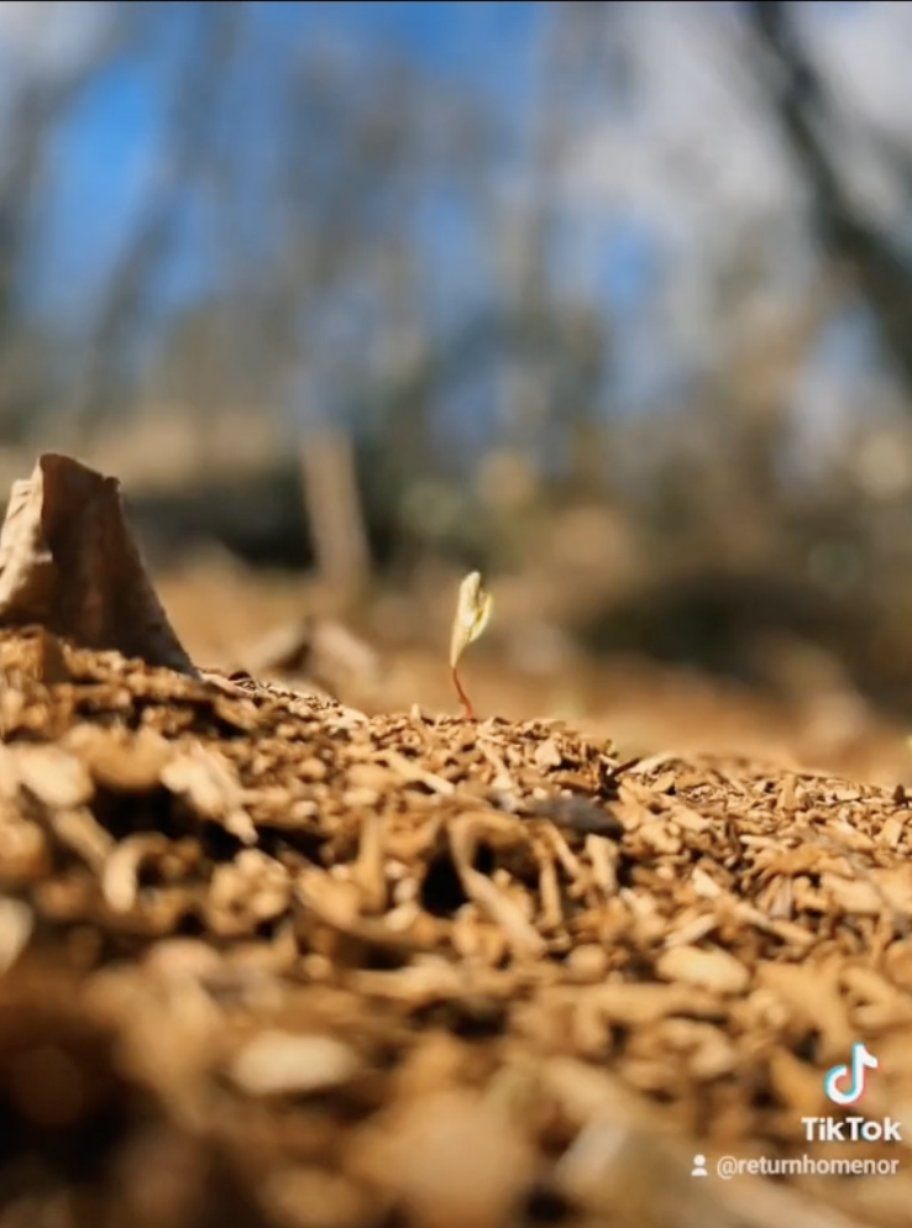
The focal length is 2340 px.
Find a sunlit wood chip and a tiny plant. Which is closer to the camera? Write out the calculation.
Sunlit wood chip: pixel (292, 1064), depth ≈ 25.8 cm
Tiny plant: pixel (468, 629), depth ≈ 40.0 cm
Comparison: 25.8 < 40.0
Closer: sunlit wood chip
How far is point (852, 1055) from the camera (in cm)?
29.6
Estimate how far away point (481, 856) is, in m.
0.319
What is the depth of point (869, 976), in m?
0.314
